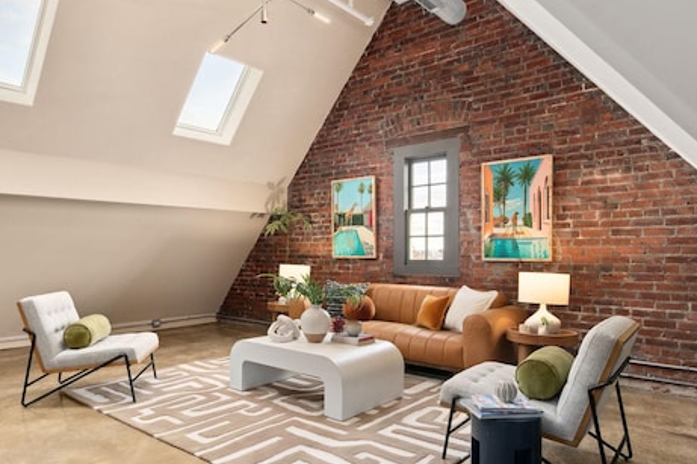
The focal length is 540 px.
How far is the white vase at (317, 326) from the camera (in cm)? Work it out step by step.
Endpoints: (315, 304), (315, 343)
Physical size: about 33.3 cm
Apparent size = 343 - 304 = 39 px
Distance from the camera = focal length * physical size / apparent size = 540 * 33.3 / 39 = 461.1 cm
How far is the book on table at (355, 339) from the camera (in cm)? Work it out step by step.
Endpoints: (329, 338), (374, 339)
Physical size: about 39.6 cm
Apparent size = sqrt((374 - 329)^2 + (339 - 338)^2) = 45 px
Distance from the camera = focal length * physical size / apparent size = 540 * 39.6 / 45 = 475.2 cm
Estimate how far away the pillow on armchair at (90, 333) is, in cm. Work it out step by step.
Endpoints: (62, 342), (110, 321)
Physical size: about 42.9 cm
Apparent size = sqrt((110 - 62)^2 + (342 - 321)^2) = 52 px
Distance from the camera = focal length * physical size / apparent size = 540 * 42.9 / 52 = 445.5 cm
